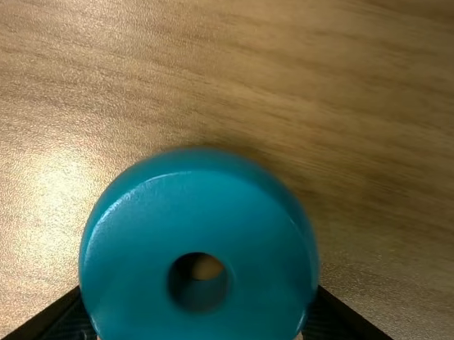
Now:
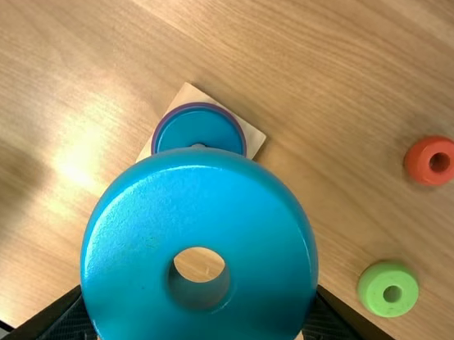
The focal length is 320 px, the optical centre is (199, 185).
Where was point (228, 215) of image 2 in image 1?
moved
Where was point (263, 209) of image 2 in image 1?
moved
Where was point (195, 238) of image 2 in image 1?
moved
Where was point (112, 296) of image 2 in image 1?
moved
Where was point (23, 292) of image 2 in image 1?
out of view
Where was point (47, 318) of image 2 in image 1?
on the gripper
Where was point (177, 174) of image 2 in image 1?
moved
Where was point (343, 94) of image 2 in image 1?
out of view
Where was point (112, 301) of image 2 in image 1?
moved
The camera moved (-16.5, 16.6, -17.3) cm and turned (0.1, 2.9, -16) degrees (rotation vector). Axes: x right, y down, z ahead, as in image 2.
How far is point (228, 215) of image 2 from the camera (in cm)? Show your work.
Same point in image 1: it moved, so can't triangulate
Estimated depth: about 7.3 cm
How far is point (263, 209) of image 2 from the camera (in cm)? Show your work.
Same point in image 1: it moved, so can't triangulate
Estimated depth: about 7.3 cm
